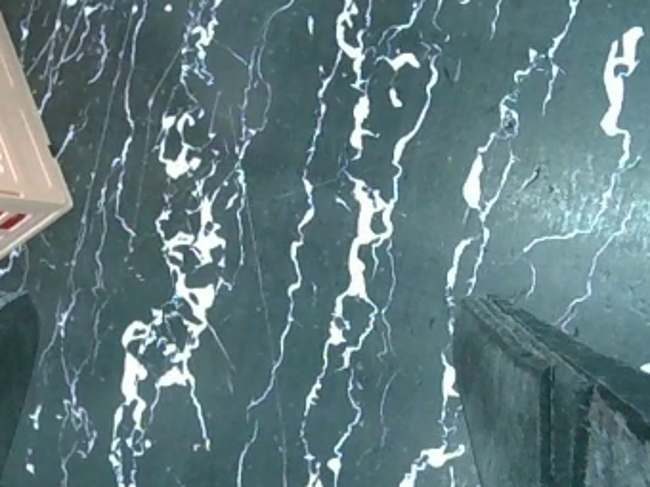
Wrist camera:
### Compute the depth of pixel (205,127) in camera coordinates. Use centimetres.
It's 45.2 centimetres away.

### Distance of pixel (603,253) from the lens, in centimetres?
Maybe 36.2 centimetres.

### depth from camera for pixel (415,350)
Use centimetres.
Looks like 39.5 centimetres.

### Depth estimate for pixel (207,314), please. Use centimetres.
I'd estimate 44.5 centimetres.

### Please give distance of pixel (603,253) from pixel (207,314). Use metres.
Looks like 0.220 metres.

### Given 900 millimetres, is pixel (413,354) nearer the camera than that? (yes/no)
yes

